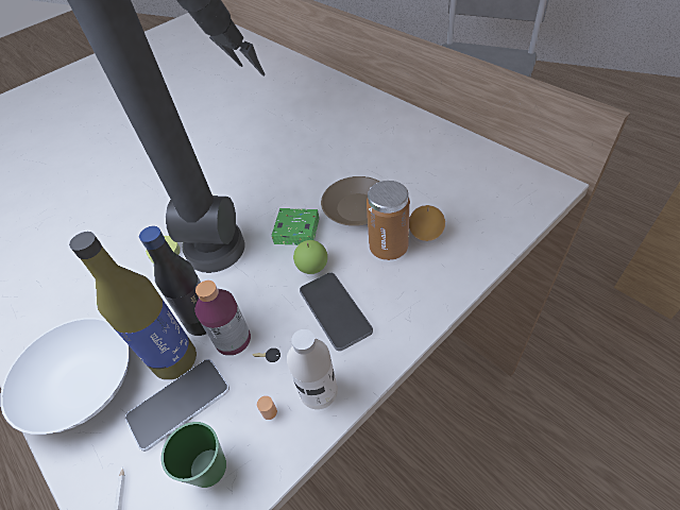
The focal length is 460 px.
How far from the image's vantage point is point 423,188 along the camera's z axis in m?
0.992

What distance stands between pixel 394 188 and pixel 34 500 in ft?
5.202

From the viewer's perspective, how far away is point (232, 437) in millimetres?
688

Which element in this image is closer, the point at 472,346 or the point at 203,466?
the point at 203,466

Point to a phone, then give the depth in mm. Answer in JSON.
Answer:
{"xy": [175, 404], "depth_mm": 721}

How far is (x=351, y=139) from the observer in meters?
1.124

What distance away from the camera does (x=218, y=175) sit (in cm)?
108.1

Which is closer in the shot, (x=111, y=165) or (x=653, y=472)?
(x=111, y=165)

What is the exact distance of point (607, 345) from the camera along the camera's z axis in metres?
1.671

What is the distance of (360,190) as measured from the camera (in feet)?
3.264

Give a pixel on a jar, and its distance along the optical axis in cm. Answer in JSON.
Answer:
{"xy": [388, 219], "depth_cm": 78.4}

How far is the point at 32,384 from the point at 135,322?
0.279m

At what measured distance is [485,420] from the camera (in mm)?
1542

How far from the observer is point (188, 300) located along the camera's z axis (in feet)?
2.395

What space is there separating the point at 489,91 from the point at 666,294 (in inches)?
46.59

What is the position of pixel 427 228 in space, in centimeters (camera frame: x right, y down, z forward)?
(16.1, -4.8, 85.3)

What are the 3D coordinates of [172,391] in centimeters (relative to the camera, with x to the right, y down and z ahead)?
(-26.5, 21.6, 73.5)

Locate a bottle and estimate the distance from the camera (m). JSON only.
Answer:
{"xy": [221, 319], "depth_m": 0.697}

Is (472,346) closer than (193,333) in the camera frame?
No

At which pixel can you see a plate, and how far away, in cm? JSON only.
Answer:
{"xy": [347, 200], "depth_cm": 98.4}

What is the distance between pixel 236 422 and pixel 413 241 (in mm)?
455
